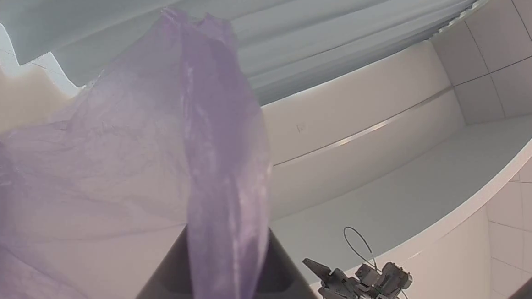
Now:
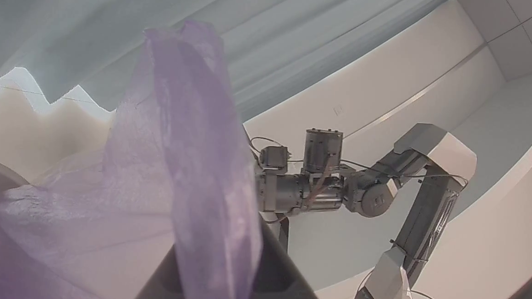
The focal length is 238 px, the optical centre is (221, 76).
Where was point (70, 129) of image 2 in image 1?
[34, 97]
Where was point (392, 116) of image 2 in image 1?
[351, 141]
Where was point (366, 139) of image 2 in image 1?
[323, 160]
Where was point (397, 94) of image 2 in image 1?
[359, 121]
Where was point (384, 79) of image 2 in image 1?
[348, 105]
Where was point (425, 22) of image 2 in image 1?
[397, 57]
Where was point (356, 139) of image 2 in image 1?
[313, 159]
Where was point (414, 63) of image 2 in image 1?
[379, 95]
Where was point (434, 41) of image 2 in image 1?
[402, 77]
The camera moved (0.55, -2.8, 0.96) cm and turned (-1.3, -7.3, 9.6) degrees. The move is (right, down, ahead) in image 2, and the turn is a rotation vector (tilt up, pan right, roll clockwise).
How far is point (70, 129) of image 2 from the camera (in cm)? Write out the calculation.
In image 1: (34, 97)
Lens distortion: too large to triangulate
Depth ≈ 62.6 cm
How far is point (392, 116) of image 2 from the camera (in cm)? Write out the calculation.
In image 1: (351, 141)
Lens distortion: too large to triangulate
Depth ≈ 189.1 cm
